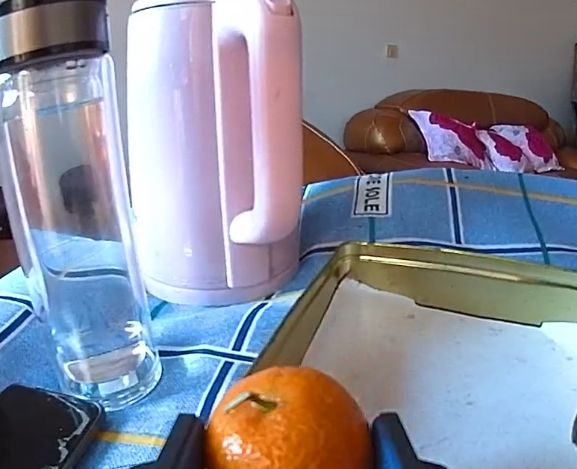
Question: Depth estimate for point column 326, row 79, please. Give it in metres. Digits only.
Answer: 2.66

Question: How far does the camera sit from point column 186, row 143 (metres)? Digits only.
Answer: 0.30

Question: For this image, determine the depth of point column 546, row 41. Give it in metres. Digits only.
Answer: 3.45

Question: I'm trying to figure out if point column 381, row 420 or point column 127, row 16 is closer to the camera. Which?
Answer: point column 381, row 420

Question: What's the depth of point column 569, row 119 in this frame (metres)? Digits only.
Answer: 3.75

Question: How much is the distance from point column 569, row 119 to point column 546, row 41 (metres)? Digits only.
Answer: 0.81

